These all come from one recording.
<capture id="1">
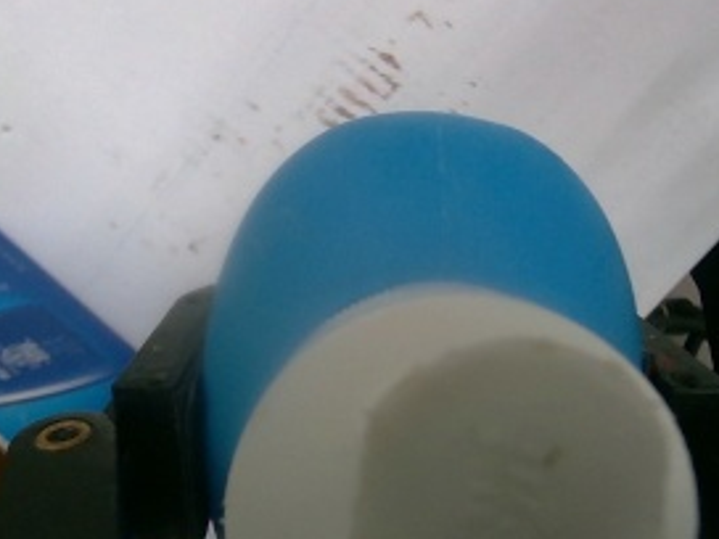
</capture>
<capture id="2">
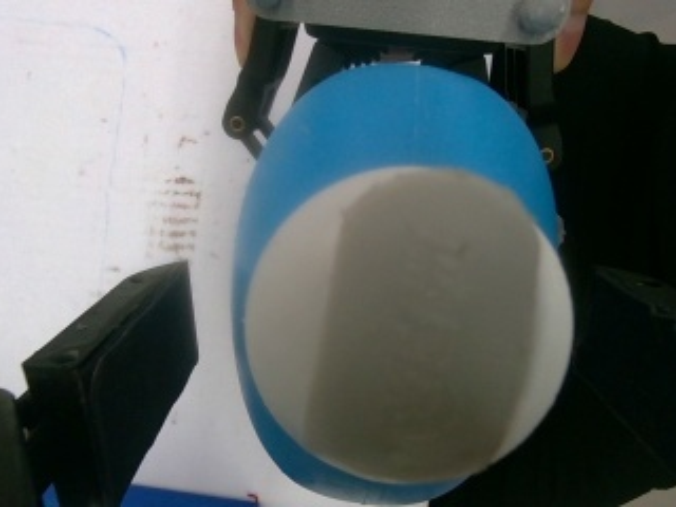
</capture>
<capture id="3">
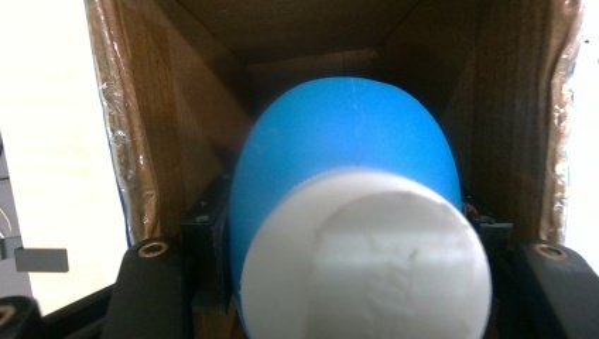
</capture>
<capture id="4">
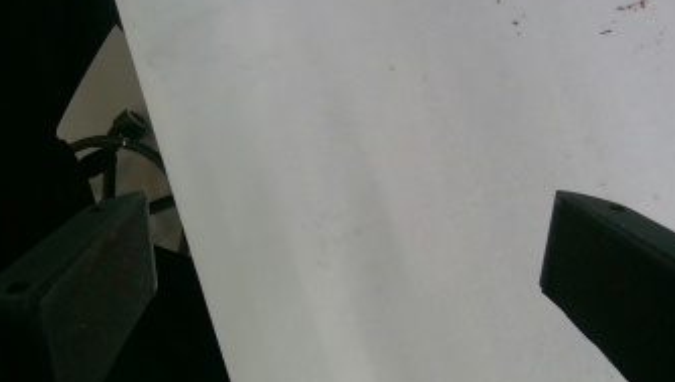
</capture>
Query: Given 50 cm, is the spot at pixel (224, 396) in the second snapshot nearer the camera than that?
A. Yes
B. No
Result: A. Yes
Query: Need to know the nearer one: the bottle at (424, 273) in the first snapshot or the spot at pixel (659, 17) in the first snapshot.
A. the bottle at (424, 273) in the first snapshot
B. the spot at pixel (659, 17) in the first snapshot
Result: A. the bottle at (424, 273) in the first snapshot
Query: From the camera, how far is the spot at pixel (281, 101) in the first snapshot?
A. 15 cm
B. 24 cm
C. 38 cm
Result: C. 38 cm
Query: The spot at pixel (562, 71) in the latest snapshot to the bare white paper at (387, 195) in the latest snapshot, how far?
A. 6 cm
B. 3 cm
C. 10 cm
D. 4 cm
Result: C. 10 cm
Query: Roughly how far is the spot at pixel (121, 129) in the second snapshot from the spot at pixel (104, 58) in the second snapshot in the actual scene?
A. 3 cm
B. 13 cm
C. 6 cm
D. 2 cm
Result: C. 6 cm
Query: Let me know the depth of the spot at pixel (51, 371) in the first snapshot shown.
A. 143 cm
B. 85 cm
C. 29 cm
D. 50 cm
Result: C. 29 cm
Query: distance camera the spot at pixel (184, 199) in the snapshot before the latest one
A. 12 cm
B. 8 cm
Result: B. 8 cm
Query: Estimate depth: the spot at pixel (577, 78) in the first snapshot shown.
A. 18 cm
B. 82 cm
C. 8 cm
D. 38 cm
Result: D. 38 cm
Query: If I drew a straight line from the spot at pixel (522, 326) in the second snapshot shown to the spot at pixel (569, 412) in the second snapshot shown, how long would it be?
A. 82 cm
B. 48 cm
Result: B. 48 cm
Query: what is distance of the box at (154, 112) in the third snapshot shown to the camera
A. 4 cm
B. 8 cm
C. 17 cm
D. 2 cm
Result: B. 8 cm
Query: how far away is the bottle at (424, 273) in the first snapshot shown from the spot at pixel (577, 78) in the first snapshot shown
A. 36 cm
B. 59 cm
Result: A. 36 cm
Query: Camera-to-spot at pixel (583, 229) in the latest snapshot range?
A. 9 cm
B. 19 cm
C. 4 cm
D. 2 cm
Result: A. 9 cm
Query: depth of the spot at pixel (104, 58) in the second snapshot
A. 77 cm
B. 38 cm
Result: B. 38 cm
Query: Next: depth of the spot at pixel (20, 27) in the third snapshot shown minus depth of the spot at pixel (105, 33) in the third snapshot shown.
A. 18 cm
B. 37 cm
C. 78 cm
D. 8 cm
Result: A. 18 cm
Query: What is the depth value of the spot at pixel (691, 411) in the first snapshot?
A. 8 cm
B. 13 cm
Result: A. 8 cm
